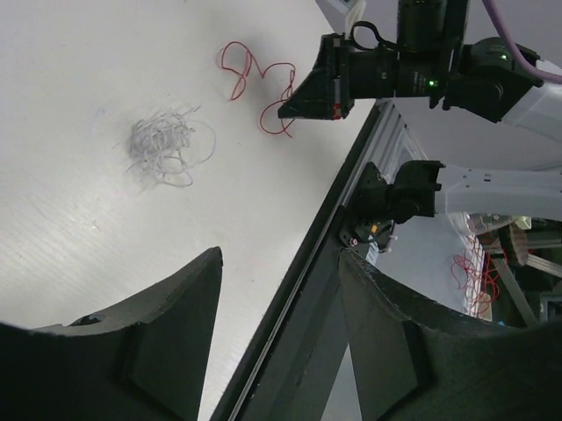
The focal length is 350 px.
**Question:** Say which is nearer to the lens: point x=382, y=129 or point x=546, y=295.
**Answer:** point x=382, y=129

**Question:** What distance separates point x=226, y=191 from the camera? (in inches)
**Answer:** 17.3 inches

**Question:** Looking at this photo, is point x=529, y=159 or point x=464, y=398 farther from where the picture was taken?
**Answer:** point x=529, y=159

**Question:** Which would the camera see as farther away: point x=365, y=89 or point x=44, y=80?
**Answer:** point x=365, y=89

